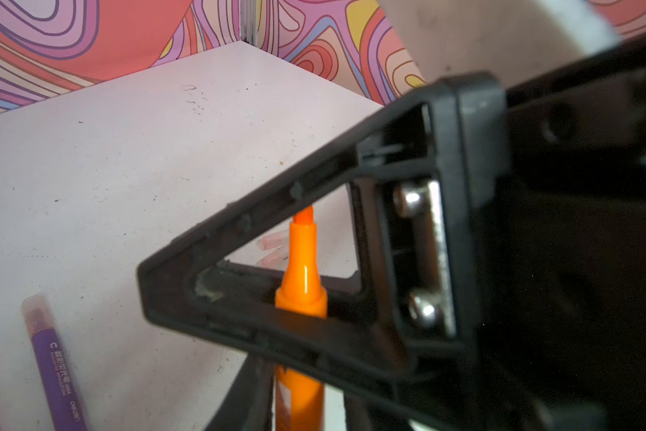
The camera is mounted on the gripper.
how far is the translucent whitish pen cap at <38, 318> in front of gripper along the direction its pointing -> Roughly 9.8 cm.
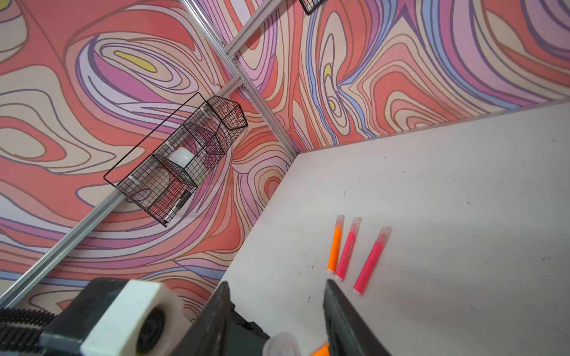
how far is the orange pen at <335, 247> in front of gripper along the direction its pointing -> Roughly 27.0 cm.
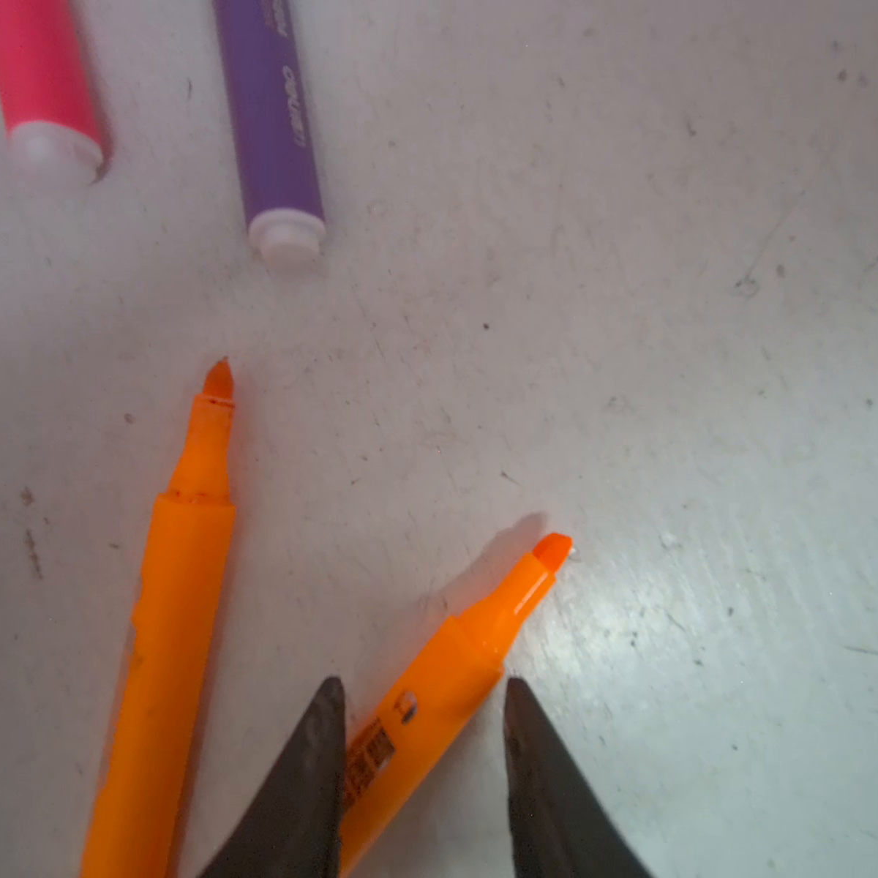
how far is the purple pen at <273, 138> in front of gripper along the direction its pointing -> Roughly 4.9 cm.
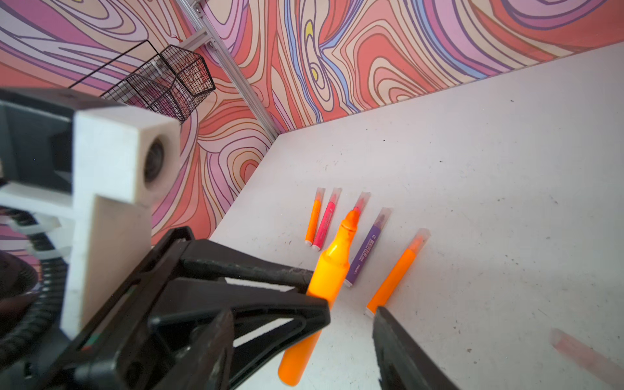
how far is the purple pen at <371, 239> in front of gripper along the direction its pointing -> Roughly 22.1 cm.
